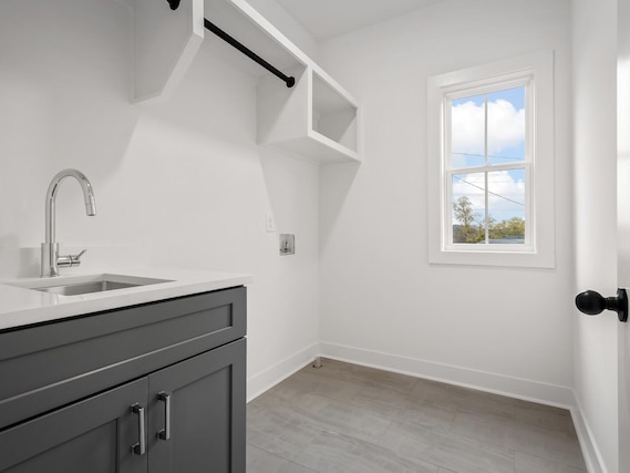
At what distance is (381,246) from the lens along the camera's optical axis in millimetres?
2588

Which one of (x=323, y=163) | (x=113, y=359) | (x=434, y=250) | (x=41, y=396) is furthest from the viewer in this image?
(x=323, y=163)

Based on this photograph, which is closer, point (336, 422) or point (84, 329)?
point (84, 329)

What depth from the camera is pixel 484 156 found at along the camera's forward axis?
2.32m

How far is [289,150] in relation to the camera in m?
2.44

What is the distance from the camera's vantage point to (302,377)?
2448 mm

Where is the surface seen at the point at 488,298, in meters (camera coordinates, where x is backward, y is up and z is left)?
(-2.20, -0.42, -1.17)

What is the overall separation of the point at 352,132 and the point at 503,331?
1.82 metres

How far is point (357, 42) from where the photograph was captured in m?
2.69

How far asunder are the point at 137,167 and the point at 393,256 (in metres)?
1.78

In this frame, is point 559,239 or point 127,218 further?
point 559,239

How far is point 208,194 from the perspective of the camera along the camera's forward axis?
75.3 inches

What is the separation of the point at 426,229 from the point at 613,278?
1.31 meters

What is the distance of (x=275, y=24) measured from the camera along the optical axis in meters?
2.37

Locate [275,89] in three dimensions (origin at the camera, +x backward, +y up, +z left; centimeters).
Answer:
(-214, 93, 25)

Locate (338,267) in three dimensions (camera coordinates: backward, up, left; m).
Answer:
(-2.78, -0.26, -0.20)

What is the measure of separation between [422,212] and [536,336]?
108 cm

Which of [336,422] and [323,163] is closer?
[336,422]

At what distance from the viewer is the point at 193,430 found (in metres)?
1.01

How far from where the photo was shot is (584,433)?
5.19ft

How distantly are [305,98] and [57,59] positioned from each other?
1172 mm

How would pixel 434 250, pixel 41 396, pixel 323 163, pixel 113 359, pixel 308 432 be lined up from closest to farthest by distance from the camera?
pixel 41 396 < pixel 113 359 < pixel 308 432 < pixel 434 250 < pixel 323 163

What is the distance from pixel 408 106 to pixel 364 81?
1.45 feet
